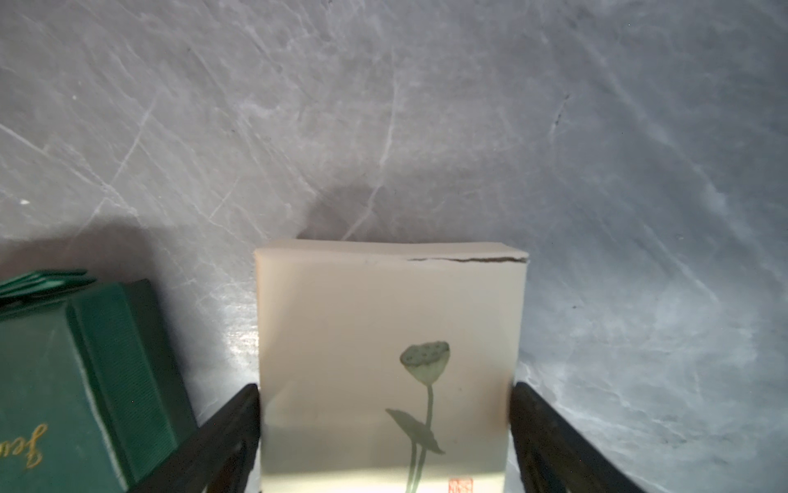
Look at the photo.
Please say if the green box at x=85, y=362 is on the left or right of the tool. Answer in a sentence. With the gripper as reference, the green box at x=85, y=362 sits to the left.
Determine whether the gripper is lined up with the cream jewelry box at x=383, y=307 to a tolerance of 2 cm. nope
